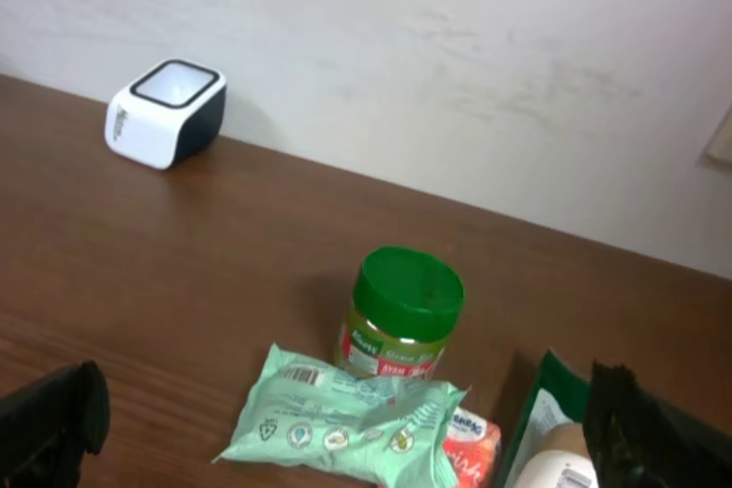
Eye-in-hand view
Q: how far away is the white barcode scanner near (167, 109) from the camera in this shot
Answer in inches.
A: Somewhere near 19.9 in.
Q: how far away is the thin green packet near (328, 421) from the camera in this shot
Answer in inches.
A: Somewhere near 9.7 in.
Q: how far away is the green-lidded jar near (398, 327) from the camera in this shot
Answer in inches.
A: Somewhere near 10.8 in.
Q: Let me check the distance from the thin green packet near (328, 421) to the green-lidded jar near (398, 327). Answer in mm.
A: The distance is about 64 mm.
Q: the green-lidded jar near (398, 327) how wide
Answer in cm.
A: I'd say 5.8 cm.
